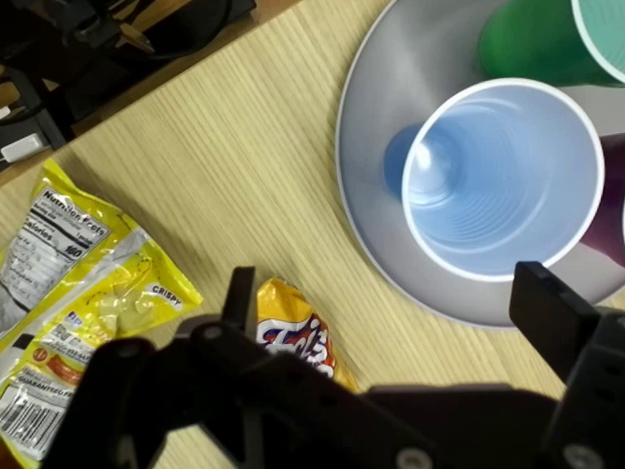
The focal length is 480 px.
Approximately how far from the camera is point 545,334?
0.469 ft

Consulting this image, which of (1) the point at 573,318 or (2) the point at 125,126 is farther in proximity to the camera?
(2) the point at 125,126

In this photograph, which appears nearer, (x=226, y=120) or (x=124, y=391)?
(x=124, y=391)

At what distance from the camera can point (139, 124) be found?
31.2 cm

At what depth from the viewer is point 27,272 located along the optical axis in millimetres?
285

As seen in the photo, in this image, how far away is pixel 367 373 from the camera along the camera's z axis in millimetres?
365

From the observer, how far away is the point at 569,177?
246 millimetres

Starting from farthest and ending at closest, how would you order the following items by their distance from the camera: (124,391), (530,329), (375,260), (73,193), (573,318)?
1. (375,260)
2. (73,193)
3. (530,329)
4. (573,318)
5. (124,391)

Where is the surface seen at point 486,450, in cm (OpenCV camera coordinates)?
(2.9, 3.7, 8.2)

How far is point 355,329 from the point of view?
0.357 meters

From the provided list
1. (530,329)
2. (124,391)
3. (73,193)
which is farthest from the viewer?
(73,193)

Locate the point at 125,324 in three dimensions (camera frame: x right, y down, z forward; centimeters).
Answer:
(-11.8, 5.7, 29.7)

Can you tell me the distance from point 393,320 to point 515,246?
0.127 meters

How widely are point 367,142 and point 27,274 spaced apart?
0.766 feet

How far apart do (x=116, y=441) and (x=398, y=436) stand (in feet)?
0.157

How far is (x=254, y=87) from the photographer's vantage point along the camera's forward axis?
317 mm

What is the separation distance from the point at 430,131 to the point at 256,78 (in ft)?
0.403

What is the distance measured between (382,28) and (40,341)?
29.4cm

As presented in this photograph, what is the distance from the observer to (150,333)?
334 millimetres

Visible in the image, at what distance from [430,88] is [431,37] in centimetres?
3.3

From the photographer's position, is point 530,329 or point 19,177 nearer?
point 530,329

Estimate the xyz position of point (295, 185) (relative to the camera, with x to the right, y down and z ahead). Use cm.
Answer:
(-1.2, -3.4, 33.2)

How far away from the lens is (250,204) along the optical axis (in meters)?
0.330
